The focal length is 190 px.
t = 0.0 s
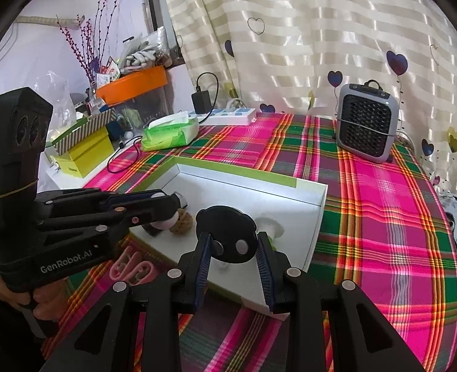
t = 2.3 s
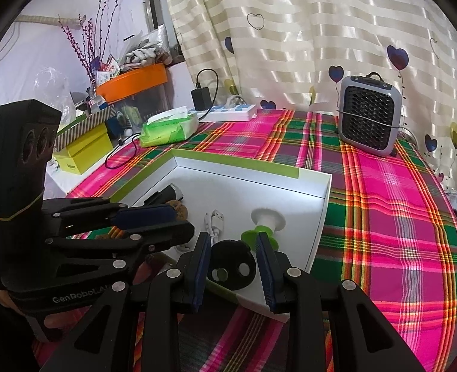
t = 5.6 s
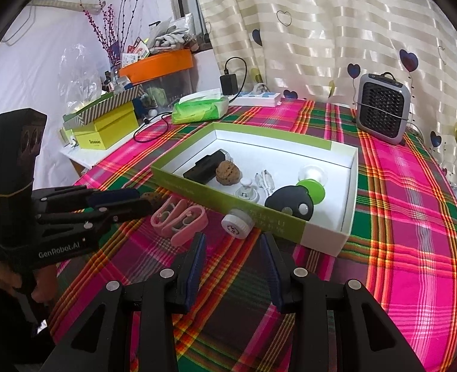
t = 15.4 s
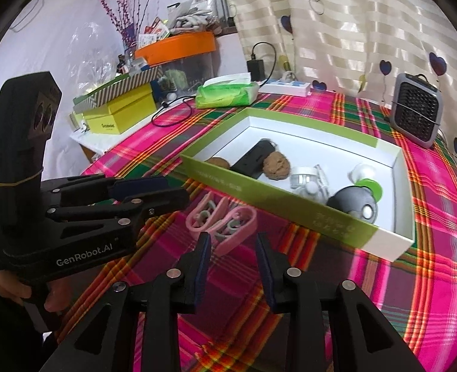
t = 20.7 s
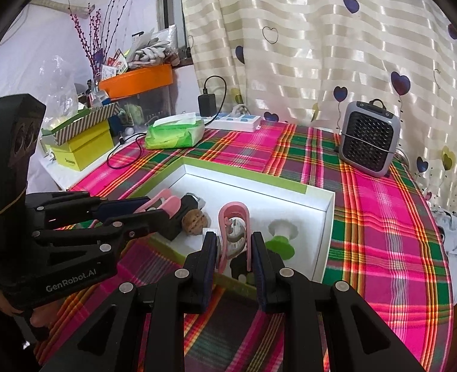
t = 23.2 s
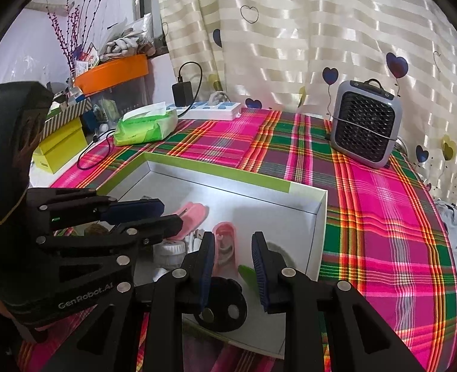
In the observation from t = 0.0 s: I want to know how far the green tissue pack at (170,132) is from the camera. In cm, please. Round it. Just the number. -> 40
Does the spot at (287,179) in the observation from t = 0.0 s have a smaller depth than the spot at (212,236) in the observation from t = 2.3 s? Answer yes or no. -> No.
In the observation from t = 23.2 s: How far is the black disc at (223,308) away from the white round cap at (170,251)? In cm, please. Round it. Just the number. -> 6
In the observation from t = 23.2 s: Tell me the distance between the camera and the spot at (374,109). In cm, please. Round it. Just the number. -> 19
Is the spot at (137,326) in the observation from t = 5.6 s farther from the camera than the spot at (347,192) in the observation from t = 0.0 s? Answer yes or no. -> No.
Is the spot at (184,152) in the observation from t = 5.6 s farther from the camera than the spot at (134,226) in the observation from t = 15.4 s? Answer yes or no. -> Yes.
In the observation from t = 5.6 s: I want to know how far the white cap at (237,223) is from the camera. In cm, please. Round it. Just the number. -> 16
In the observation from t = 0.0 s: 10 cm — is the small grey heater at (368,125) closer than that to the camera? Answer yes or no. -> No.
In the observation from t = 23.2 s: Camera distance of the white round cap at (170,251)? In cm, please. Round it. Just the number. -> 13
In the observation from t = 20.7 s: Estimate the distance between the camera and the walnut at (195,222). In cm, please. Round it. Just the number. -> 20
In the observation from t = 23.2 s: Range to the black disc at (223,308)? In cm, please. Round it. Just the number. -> 10
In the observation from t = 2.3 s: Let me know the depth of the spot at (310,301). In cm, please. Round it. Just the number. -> 6
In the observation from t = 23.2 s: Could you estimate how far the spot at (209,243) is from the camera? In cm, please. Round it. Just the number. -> 10
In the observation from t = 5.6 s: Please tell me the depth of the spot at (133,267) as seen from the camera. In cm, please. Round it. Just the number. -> 16
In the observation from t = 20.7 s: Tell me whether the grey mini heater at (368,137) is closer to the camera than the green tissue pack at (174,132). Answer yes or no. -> Yes.
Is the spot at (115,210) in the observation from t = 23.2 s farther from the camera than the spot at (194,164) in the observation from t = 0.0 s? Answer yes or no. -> No.
